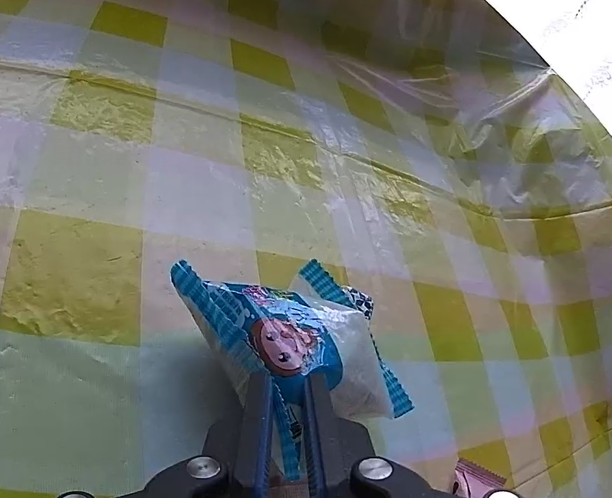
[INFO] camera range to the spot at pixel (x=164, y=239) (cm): 18
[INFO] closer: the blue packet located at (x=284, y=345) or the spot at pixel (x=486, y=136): blue packet located at (x=284, y=345)
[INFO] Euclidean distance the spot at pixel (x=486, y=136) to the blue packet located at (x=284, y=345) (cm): 42
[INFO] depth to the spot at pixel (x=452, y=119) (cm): 45
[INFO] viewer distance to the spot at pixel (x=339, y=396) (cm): 13
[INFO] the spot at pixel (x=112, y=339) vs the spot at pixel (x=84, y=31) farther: spot at pixel (x=84, y=31)
